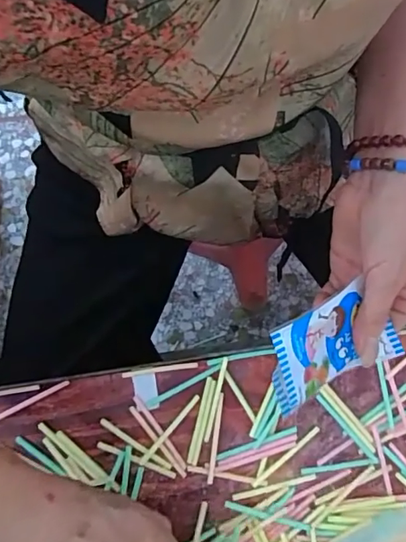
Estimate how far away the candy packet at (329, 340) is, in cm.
31.9
